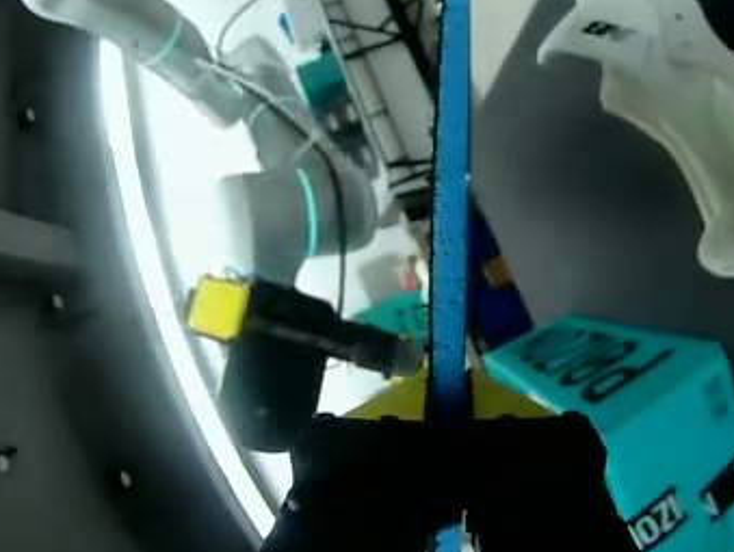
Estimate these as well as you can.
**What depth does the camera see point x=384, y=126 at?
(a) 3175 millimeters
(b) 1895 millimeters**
a

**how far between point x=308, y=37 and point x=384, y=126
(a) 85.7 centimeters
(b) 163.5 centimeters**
a

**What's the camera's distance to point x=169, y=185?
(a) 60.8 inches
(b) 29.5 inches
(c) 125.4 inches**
c

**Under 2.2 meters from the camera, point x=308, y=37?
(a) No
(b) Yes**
a

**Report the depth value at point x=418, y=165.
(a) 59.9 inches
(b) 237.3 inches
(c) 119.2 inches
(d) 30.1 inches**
c

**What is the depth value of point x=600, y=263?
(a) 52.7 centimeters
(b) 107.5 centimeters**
a

